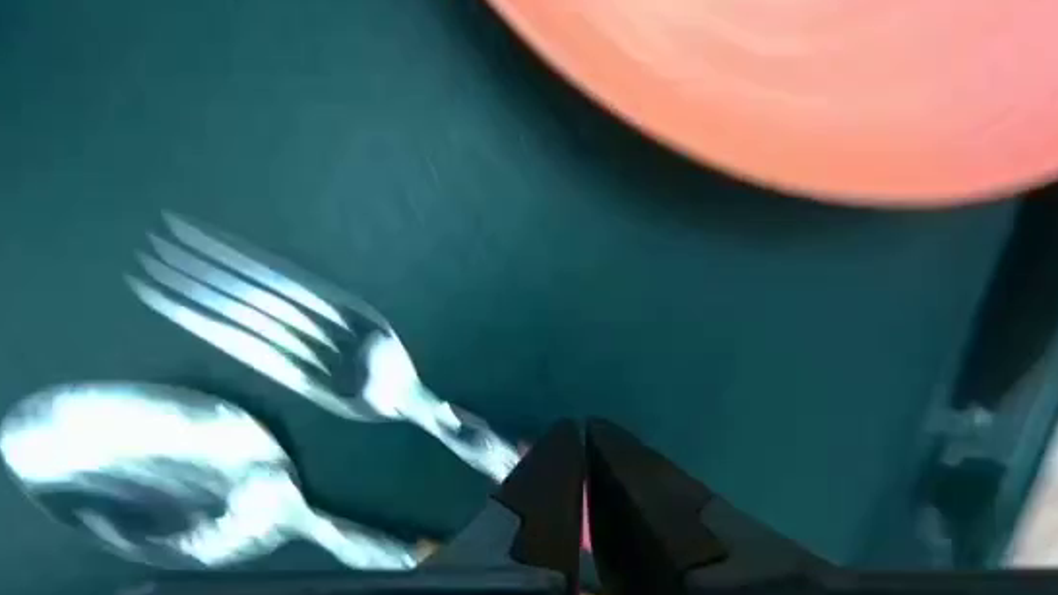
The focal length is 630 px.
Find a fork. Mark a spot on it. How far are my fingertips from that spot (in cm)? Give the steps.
Where the fingertips would meet: pixel (581, 445), depth ~ 11.0 cm
Fork: pixel (276, 328), depth ~ 16.4 cm
Ahead = object depth - fingertip depth = 16.4 - 11.0 = 5.4 cm
Right of the fingertips ~ -7.5 cm
Down from the fingertips ~ -2.1 cm
Distance = sqrt(ahead**2 + right**2 + down**2) = sqrt(5.4**2 + (-7.5)**2 + (-2.1)**2) = 9.5 cm
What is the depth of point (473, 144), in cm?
16.9
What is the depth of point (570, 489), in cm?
7.7
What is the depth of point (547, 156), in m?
0.170
